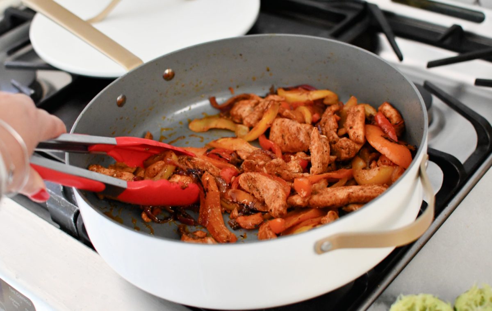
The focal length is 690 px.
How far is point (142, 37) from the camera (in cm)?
79.5
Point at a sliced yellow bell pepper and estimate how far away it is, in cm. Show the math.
Position in the image: (308, 95)
Endpoints: (277, 93), (337, 97)
Span in the image = √((337 − 277)² + (97 − 93)²) = 60 px
True span ≈ 6.2 cm
Distance from the camera = focal length × true span / span in the image = 690 × 6.2 / 60 = 71.3 cm
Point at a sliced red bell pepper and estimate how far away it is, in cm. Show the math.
Position in the image: (213, 211)
Endpoints: (203, 173), (222, 242)
Span in the image = √((222 − 203)² + (242 − 173)²) = 72 px
True span ≈ 6.3 cm
Distance from the camera = focal length × true span / span in the image = 690 × 6.3 / 72 = 60.4 cm
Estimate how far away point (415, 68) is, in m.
0.77
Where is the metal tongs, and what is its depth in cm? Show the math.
Position in the image: (111, 184)
Endpoints: (36, 150), (199, 188)
Span in the image = √((199 − 36)² + (188 − 150)²) = 167 px
True span ≈ 13.5 cm
Distance from the camera = focal length × true span / span in the image = 690 × 13.5 / 167 = 55.8 cm
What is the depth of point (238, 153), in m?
0.66
